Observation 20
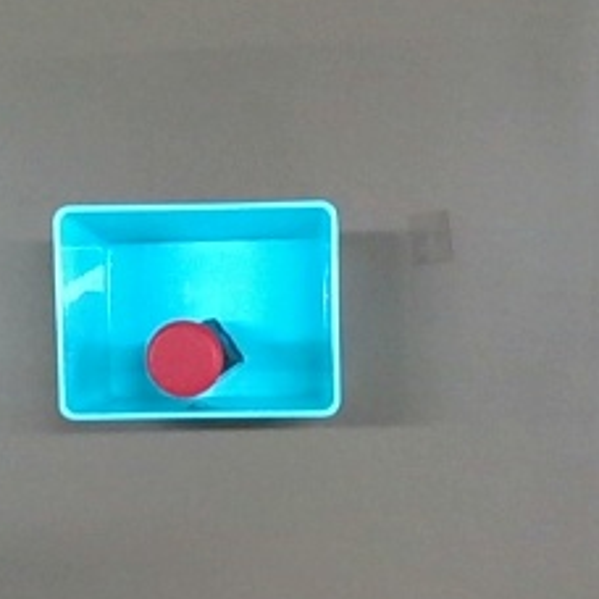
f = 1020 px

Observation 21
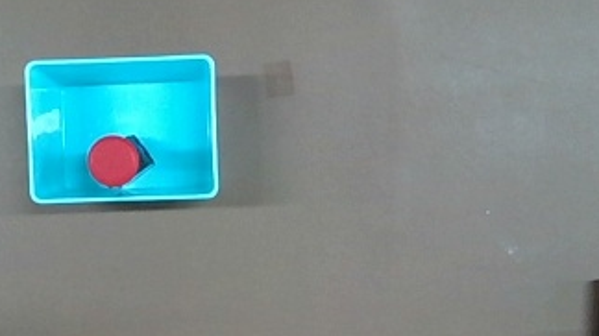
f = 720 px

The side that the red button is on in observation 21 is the left.
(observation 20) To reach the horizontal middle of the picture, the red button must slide right.
